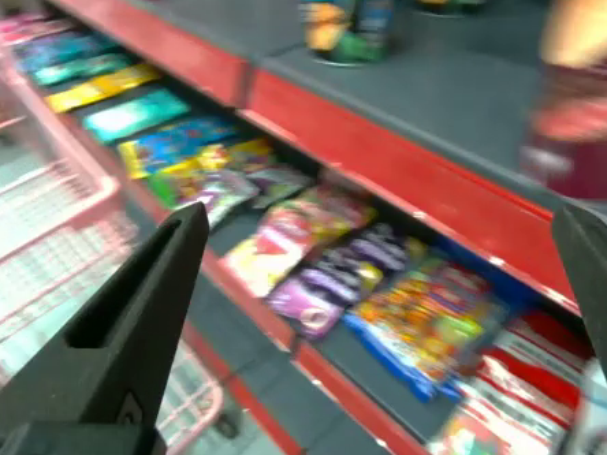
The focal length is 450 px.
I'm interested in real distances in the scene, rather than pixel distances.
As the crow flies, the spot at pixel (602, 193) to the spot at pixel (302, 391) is 0.928m.
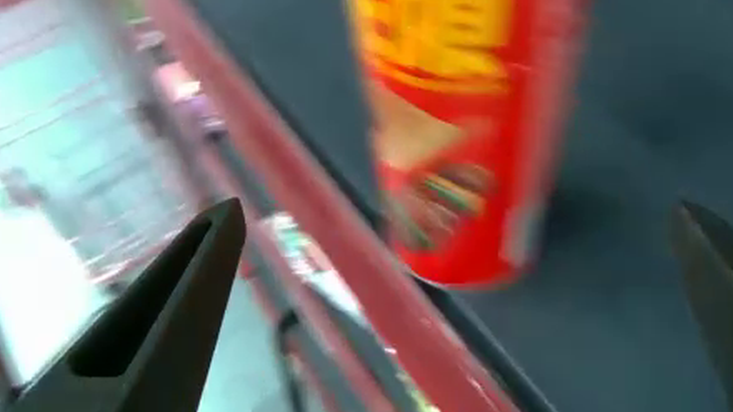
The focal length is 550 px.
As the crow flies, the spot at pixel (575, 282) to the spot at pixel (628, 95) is 0.127m.
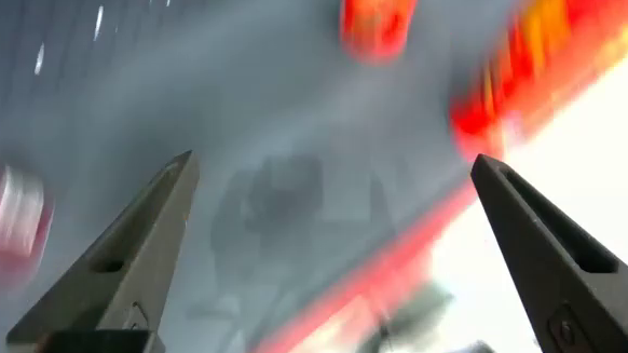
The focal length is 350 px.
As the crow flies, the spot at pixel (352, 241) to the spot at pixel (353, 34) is 0.202m.
